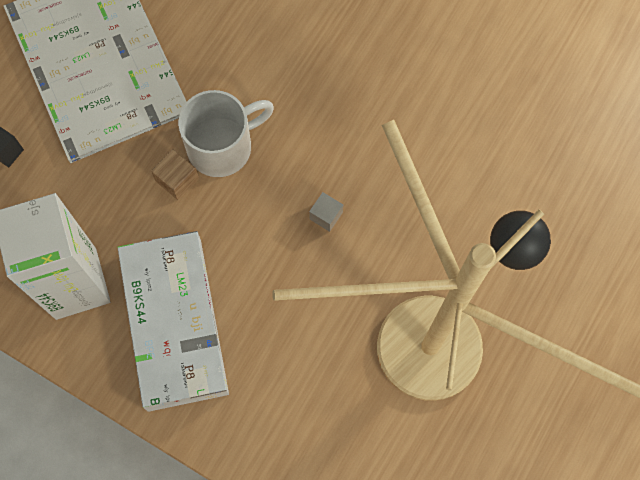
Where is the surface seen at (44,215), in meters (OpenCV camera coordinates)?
(-0.273, -0.024, 0.987)

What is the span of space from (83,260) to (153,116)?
0.826ft

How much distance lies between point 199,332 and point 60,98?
0.354m

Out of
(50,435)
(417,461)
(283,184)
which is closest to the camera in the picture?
(417,461)

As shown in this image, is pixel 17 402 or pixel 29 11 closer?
pixel 29 11

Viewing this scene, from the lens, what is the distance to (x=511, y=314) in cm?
116.0

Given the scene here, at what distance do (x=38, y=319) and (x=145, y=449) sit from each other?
32.83 inches

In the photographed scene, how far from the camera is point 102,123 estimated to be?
3.995ft

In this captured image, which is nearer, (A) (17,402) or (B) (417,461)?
(B) (417,461)

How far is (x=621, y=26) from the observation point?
1.272m

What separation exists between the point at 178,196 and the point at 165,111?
113 millimetres

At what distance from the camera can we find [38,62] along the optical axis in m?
1.242

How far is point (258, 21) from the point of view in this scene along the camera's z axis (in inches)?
50.03

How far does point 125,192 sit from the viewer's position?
120.1cm

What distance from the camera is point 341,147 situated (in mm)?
1220

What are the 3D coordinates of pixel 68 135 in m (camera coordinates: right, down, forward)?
(-0.307, -0.127, 1.213)

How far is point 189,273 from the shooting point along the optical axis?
1132mm
